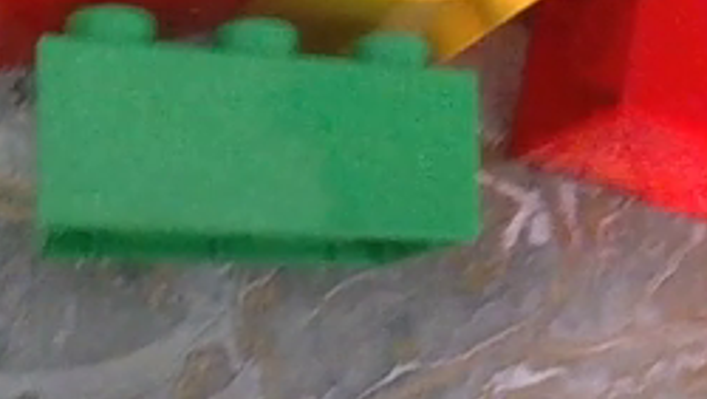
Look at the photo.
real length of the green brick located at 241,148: 47 mm
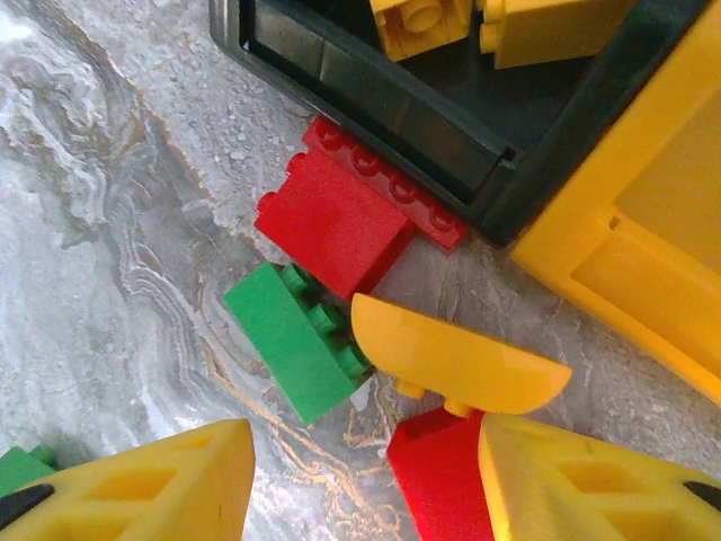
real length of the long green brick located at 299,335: 47 mm
